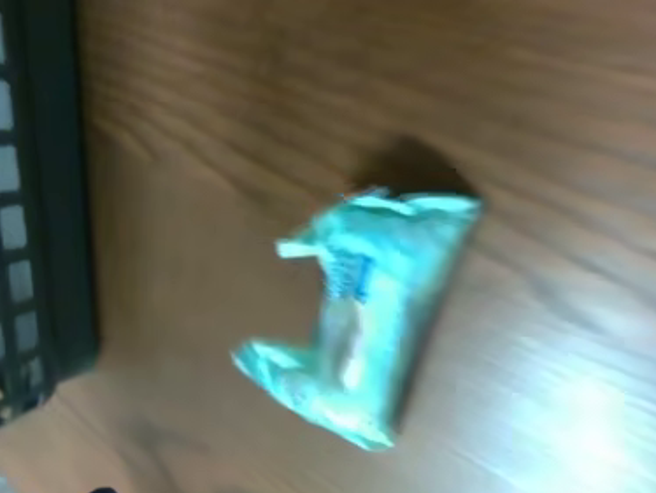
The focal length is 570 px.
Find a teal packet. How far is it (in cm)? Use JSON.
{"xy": [383, 239], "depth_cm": 21.4}
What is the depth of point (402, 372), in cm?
26.2
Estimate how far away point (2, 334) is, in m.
0.37
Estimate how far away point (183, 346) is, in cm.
37.7
